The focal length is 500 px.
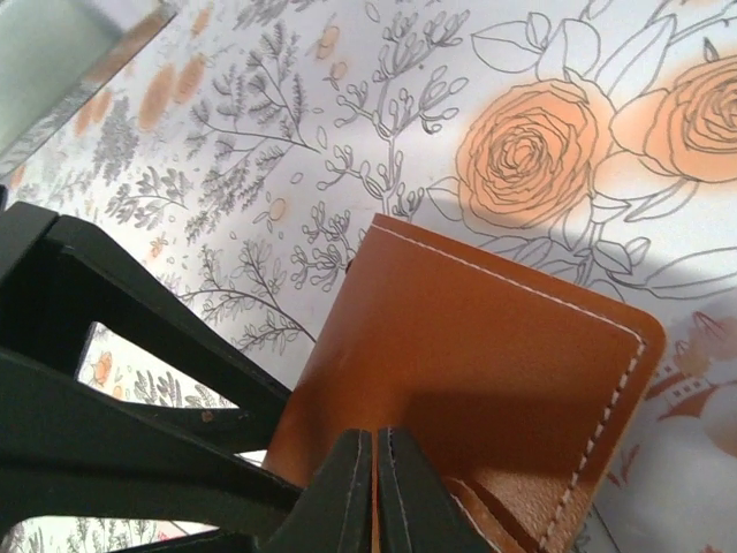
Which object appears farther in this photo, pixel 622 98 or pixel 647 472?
pixel 622 98

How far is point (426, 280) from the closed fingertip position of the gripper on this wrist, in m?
0.04

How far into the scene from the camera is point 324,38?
193mm

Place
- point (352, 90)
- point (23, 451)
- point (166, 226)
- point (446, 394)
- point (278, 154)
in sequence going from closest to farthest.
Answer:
point (23, 451)
point (446, 394)
point (352, 90)
point (278, 154)
point (166, 226)

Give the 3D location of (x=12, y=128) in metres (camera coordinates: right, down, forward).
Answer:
(-0.045, -0.019, 0.062)

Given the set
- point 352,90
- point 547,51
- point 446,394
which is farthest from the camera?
point 352,90

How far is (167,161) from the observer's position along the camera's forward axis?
0.27 meters

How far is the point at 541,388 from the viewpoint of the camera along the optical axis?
0.09 m

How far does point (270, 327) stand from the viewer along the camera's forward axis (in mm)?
170

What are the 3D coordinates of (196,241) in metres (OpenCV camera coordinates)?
(-0.077, -0.016, 0.221)

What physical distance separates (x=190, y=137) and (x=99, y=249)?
0.501 ft

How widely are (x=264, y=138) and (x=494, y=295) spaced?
0.461ft

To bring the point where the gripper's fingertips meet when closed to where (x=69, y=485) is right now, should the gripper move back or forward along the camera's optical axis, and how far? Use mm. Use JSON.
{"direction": "back", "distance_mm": 21}

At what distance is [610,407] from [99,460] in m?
0.08

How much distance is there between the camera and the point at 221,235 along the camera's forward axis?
208mm

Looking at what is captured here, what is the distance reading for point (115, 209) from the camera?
300 millimetres

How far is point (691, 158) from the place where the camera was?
0.311ft

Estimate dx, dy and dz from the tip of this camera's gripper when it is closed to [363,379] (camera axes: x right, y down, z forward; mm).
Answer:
(-4, -11, 20)

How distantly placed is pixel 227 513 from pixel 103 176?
30.5cm

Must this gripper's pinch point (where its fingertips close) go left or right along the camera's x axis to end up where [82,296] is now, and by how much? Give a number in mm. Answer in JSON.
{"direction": "left", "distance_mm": 69}

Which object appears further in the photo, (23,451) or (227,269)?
(227,269)

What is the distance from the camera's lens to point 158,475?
0.08 metres

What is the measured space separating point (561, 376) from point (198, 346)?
0.09m

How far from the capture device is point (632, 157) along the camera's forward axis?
4.03 inches

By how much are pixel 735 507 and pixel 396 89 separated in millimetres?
134

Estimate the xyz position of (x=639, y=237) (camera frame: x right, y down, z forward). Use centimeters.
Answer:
(5.4, -0.8, 9.8)

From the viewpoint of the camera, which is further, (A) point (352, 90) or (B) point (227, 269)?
(B) point (227, 269)
